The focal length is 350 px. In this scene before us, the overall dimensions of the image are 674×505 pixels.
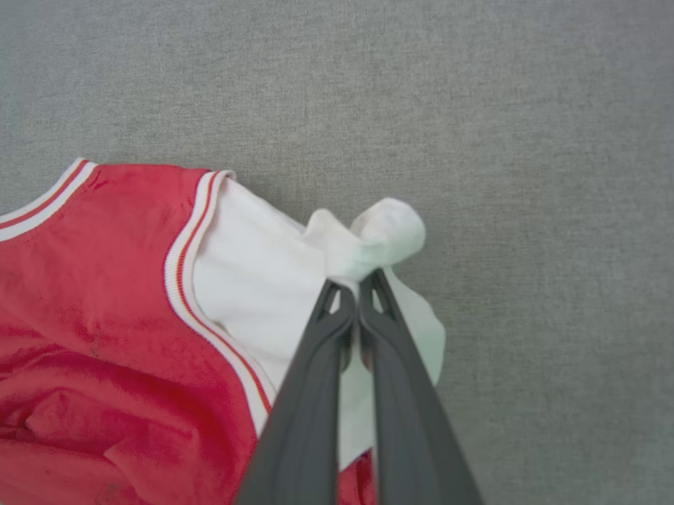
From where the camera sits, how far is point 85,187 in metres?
0.195

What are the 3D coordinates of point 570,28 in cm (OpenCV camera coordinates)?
(12.0, -11.5, 16.5)

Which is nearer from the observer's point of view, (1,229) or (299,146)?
(299,146)

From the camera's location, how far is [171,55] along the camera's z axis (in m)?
0.205

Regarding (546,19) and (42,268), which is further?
(42,268)

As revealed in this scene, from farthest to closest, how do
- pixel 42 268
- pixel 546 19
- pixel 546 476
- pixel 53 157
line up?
pixel 53 157
pixel 42 268
pixel 546 19
pixel 546 476

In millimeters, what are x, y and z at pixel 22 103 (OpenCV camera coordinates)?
(-210, -100, 226)

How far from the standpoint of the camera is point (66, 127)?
21.3 cm

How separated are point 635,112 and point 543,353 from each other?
0.408ft

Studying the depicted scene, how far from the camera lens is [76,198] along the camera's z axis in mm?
195

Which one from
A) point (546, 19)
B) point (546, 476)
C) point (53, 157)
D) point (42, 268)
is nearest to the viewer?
point (546, 476)

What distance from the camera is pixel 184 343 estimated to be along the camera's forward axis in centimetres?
16.8

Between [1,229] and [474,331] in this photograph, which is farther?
[1,229]

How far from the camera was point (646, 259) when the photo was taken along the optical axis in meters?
0.146

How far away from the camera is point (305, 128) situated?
0.590 ft

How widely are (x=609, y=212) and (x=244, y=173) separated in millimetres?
178

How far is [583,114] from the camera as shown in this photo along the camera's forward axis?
158mm

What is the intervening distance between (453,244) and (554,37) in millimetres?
120

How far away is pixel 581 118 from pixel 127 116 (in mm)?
247

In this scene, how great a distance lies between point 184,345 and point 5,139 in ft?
0.642

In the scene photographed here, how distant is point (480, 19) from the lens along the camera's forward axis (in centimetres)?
17.3

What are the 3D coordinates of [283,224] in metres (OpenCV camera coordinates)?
(-0.023, -0.012, 0.151)

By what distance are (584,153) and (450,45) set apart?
8.6 centimetres
